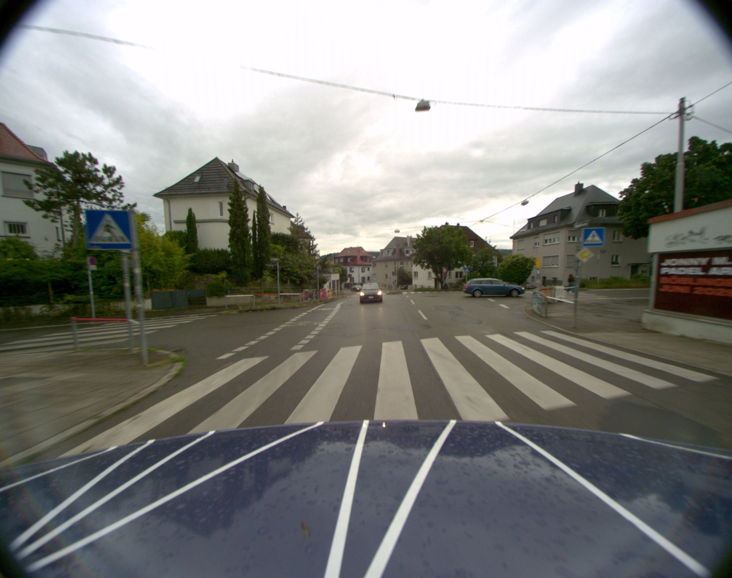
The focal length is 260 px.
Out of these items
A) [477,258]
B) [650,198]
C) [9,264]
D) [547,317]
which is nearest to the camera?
[547,317]

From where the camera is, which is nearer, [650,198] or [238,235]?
[238,235]

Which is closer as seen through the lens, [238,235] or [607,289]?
[238,235]

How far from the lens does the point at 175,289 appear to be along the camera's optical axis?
1666 centimetres

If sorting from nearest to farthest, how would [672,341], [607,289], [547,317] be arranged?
[672,341] < [547,317] < [607,289]

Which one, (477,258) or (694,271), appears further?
(477,258)

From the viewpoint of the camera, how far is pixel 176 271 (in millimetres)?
16188

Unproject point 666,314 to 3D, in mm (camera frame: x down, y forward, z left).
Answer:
(679, 7670, -8939)

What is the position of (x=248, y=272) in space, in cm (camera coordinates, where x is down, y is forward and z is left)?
(-134, 1780, 822)

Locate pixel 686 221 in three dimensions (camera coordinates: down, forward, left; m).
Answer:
(-1.95, 7.12, -8.83)

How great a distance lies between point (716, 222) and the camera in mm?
6456

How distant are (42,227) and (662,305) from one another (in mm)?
31139

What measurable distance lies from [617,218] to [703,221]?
33.8 metres

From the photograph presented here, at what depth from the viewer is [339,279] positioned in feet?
128

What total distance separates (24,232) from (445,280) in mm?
46893

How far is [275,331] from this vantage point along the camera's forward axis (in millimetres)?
9734

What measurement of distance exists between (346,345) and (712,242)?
9.72m

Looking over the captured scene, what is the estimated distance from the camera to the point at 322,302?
2099 cm

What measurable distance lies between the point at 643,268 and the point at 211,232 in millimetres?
48600

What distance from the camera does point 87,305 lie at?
1357 centimetres

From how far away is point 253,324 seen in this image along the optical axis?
37.5 ft

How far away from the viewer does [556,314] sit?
11.7m

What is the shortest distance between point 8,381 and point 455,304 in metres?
16.8
